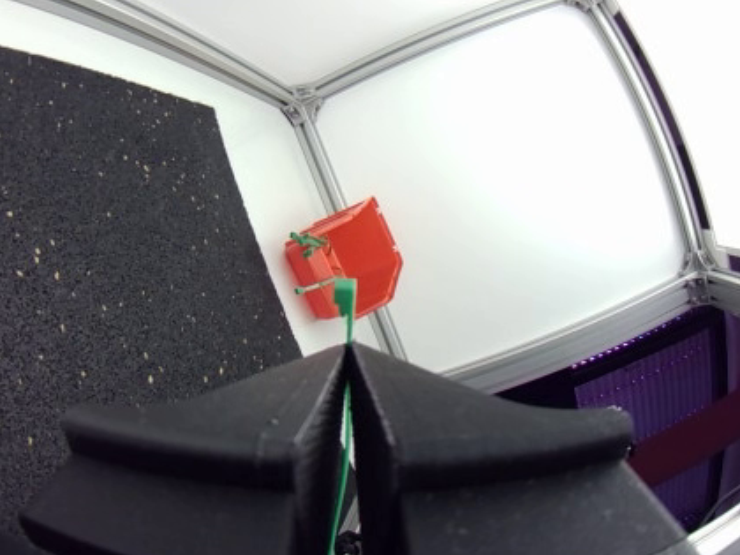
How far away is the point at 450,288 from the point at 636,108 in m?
0.601

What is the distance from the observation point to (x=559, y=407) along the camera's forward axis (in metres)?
1.861

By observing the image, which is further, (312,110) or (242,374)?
(312,110)

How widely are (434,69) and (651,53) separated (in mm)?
492

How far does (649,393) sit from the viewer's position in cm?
230.1

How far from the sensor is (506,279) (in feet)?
2.725

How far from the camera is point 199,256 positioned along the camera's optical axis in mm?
392

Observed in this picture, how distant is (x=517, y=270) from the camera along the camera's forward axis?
821mm

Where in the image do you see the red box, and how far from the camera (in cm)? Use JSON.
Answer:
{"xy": [349, 261], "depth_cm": 78.1}

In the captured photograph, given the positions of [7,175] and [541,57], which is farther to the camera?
[541,57]

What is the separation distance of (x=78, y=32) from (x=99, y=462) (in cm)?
47.2

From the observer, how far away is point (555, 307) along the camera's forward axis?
2.669 ft

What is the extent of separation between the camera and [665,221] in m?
0.717

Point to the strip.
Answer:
(346, 427)

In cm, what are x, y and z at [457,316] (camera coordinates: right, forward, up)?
(19.3, 87.0, -8.7)

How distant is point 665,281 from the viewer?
73.3cm

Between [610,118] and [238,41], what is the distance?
2.517ft

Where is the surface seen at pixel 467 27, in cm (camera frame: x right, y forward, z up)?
(22.0, 72.2, 53.2)

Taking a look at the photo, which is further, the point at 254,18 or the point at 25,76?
the point at 254,18
